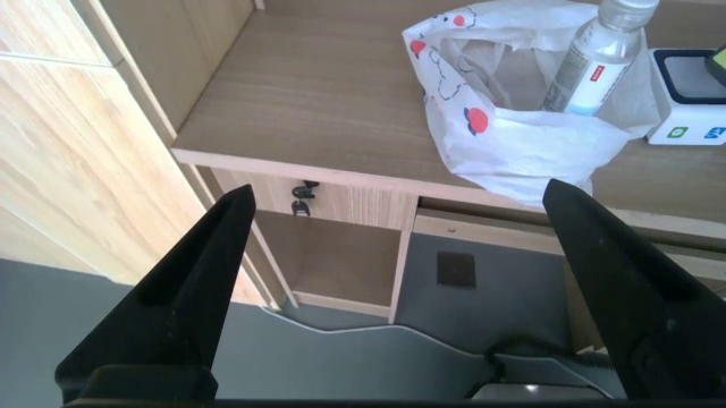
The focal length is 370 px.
Operator: Which has more distance from the camera: the counter at pixel (318, 102) or the point at (580, 326)?
A. the point at (580, 326) B. the counter at pixel (318, 102)
Robot: A.
Operator: Please tell me the depth of the point at (261, 370) as seen from the camera.
A. 65 inches B. 41 inches
Robot: B.
Operator: Let me know the depth of the point at (566, 308).
A. 44 inches B. 82 inches
Robot: A.
Operator: Need depth of the point at (363, 316) from the camera.
A. 13 inches B. 29 inches C. 44 inches D. 20 inches
Robot: C.
Operator: how far between the point at (363, 316) and the counter at pixel (318, 102)
A. 7 inches B. 30 inches C. 12 inches D. 19 inches
Robot: B.
Operator: Which is nearest the camera out of the point at (124, 134) and the point at (127, 40)?
A. the point at (127, 40) B. the point at (124, 134)
Robot: A.
Operator: What depth would a depth sensor at the camera report for the point at (661, 218)?
A. 9 inches B. 17 inches
Robot: B.
